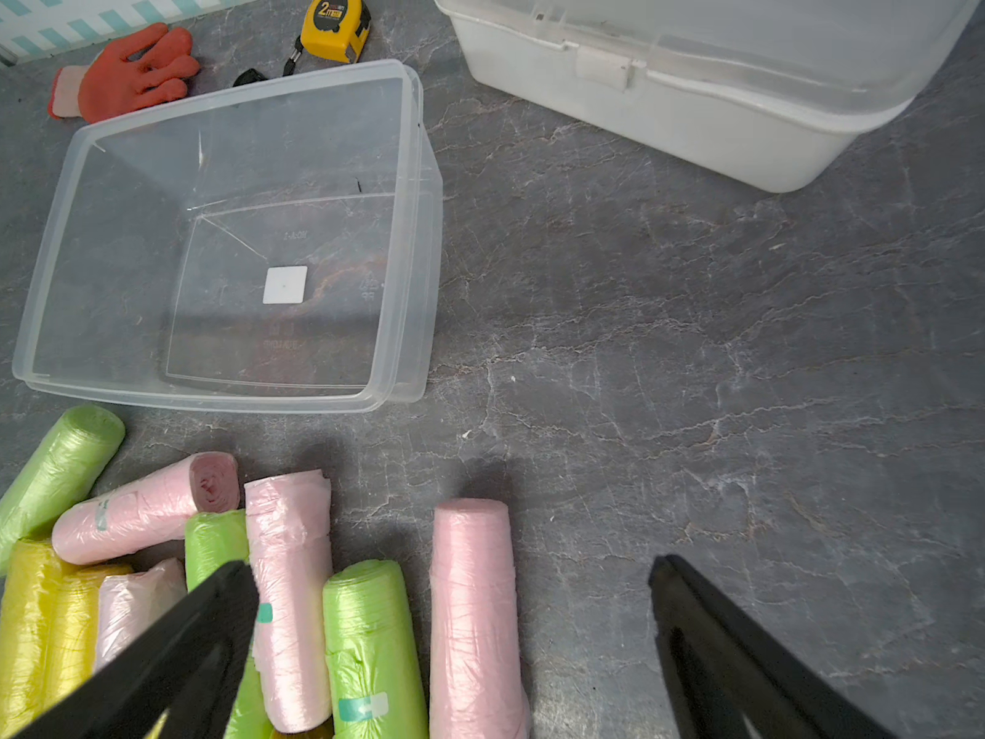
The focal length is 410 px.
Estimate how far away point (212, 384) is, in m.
0.361
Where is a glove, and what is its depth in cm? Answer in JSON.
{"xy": [119, 85], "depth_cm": 46.2}
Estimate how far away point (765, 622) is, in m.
0.220
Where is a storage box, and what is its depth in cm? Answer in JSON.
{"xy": [237, 270], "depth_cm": 37.7}
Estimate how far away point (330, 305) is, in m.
0.340
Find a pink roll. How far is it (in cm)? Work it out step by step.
Location: (135, 516)
Endpoints: (56, 552), (237, 475)
Apparent span = √((237 − 56)² + (552 − 475)²) = 197 px
True span ≈ 14.4 cm
Depth = focal length × true span / apparent span = 410 × 14.4 / 197 = 30.0 cm
